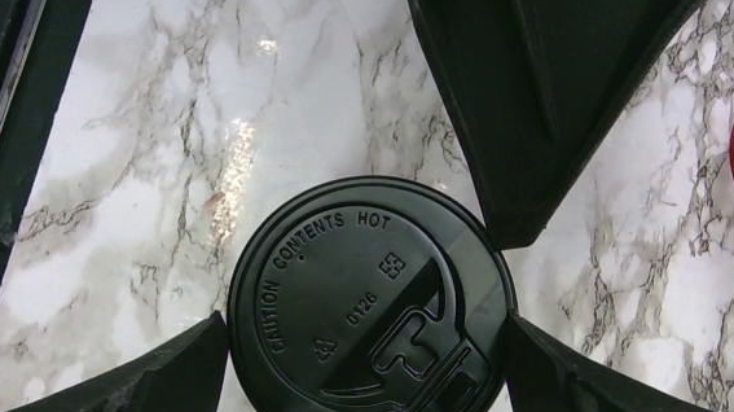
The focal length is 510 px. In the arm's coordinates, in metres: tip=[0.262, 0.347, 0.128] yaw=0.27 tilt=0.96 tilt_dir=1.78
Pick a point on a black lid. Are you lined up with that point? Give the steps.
Black lid: at (370, 301)
Spot straight below the gripper: (363, 332)
Gap right in the image ≈ 0.001 m
Gap up in the image ≈ 0.009 m
Image right, in the arm's axes = (cos(yaw), sin(yaw)) = (cos(0.27), sin(0.27)) = (0.964, 0.267)
Image up, in the arm's axes = (-sin(yaw), cos(yaw)) = (-0.267, 0.964)
Move = gap right * image right + gap up * image up = 0.001 * (0.964, 0.267) + 0.009 * (-0.267, 0.964) = (-0.001, 0.009) m
New position = tip + move = (0.262, 0.347) + (-0.001, 0.009) = (0.261, 0.356) m
Distance to move = sqrt((-0.001)^2 + 0.009^2) = 0.009 m
Lined up (within 0.02 m)? 0.009 < 0.02, so yes
